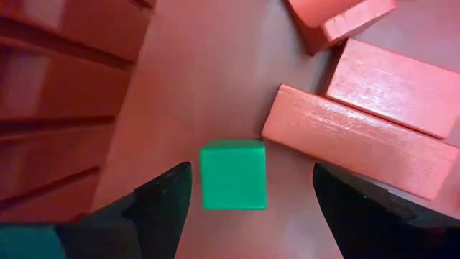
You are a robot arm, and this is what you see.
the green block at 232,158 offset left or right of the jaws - 10mm to the left
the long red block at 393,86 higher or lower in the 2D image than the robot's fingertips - higher
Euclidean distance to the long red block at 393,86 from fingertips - 81mm
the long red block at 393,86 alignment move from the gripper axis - 69mm to the right / 37mm up
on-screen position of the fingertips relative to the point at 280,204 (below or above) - above
